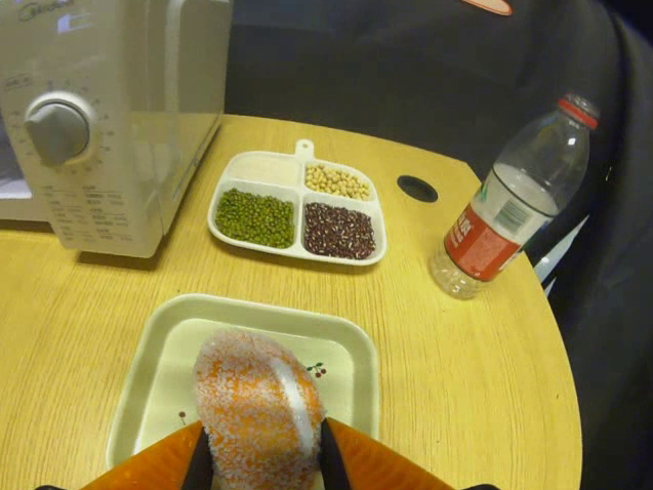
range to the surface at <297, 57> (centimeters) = 43.2
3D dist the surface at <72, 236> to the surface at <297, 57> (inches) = 17.1
